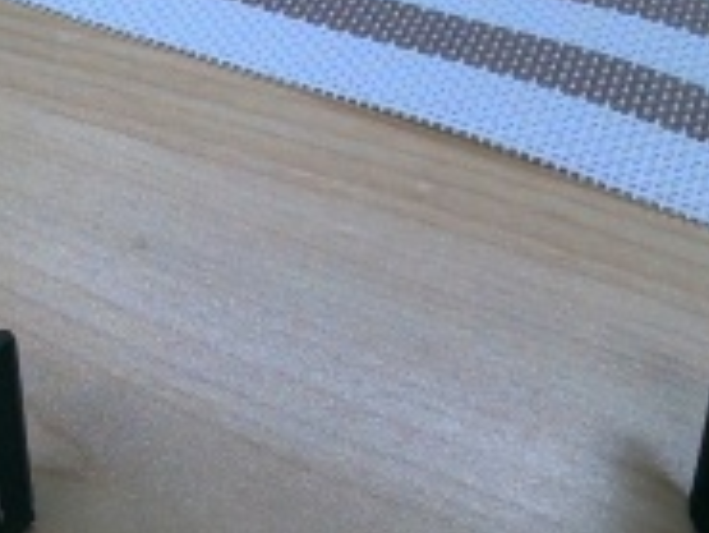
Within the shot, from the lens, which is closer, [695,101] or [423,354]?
[423,354]

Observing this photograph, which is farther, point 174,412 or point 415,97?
point 415,97

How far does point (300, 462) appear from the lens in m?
0.103

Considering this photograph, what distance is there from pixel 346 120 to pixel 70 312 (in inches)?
2.05

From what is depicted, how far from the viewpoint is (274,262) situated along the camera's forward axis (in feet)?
0.389

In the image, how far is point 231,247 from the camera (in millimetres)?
119

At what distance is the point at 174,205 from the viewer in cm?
12.2

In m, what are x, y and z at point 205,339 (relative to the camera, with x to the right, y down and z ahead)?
(-0.020, 0.010, 0.111)

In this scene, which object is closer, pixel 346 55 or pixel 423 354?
pixel 423 354

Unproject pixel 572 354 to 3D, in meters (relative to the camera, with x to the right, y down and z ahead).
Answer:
(0.029, 0.012, 0.114)

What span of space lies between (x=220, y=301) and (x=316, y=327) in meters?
0.014

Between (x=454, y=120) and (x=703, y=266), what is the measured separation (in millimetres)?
42

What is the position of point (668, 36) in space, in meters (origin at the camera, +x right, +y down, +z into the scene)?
(0.052, -0.039, 0.147)

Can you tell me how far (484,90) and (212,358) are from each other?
6.3cm

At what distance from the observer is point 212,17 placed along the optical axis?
143 mm

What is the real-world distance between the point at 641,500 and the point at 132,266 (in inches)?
2.91

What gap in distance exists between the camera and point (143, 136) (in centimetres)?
12.9

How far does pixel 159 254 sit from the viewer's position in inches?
4.63

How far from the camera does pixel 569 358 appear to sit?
4.48 inches

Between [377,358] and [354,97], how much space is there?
0.046 metres

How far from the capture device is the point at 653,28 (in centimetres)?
14.8
